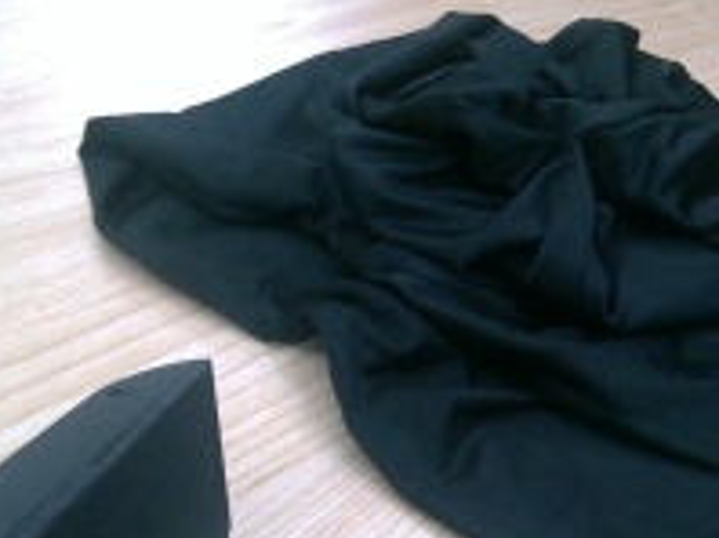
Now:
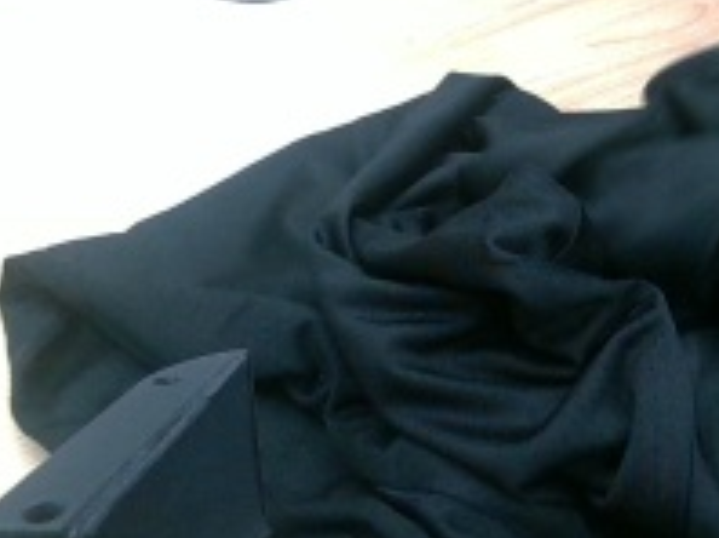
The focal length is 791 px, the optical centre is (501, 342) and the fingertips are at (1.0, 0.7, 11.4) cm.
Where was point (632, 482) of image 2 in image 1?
[544, 263]
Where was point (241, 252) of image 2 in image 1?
[270, 131]
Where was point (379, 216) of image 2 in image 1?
[383, 98]
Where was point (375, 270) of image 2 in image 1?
[373, 123]
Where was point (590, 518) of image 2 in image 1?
[519, 302]
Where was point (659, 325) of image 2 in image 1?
[575, 163]
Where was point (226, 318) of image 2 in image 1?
[256, 165]
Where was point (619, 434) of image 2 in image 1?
[537, 232]
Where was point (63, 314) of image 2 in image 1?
[131, 163]
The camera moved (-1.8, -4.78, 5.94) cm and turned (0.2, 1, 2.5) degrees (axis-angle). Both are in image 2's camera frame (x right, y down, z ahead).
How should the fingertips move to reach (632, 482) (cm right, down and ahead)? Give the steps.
Match in image 1: (544, 263)
Lens distortion: small
Corrected for the turn = (544, 263) rotated by (-0.2, -1, -2.5) degrees = (527, 264)
Parallax in y = 264 − 482 = -218 px
Pixels from centre = 264 − 342 = -78 px
Depth = (focal length × move down − pixels from centre × move ahead) / parallax = (791 × (-4.78) − (-78) × 5.94) / (-218) = (-3780.98 − (-463.32)) / (-218) = -3317.66 / (-218) = 15.2 cm
Right of the camera = (x − centre x) × depth / focal length = (632 − 501) × 15.2 / 791 = 2.5 cm
Down from the camera = (y − centre y) × depth / focal length = (482 − 342) × 15.2 / 791 = 2.7 cm
Offset = (right, down, depth) − fingertips = (2.5, 2.7, 15.2) − (1.0, 0.7, 11.4) = (1.5, 2.0, 3.8) cm
Between the fingers? no
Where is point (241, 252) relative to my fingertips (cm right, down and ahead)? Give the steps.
Match in image 1: (270, 131)
Lens distortion: small
Corrected for the turn = (270, 131) rotated by (-0.2, -1, -2.5) degrees = (246, 143)
Parallax in y = 143 − 252 = -109 px
Pixels from centre = 143 − 342 = -199 px
Depth = (focal length × move down − pixels from centre × move ahead) / parallax = (791 × (-4.78) − (-199) × 5.94) / (-109) = (-3780.98 − (-1182.06)) / (-109) = -2598.92 / (-109) = 23.8 cm
Right of the camera = (x − centre x) × depth / focal length = (241 − 501) × 23.8 / 791 = -7.8 cm
Down from the camera = (y − centre y) × depth / focal length = (252 − 342) × 23.8 / 791 = -2.7 cm
Offset = (right, down, depth) − fingertips = (-7.8, -2.7, 23.8) − (1.0, 0.7, 11.4) = (-8.8, -3.4, 12.4) cm
Between the fingers? no
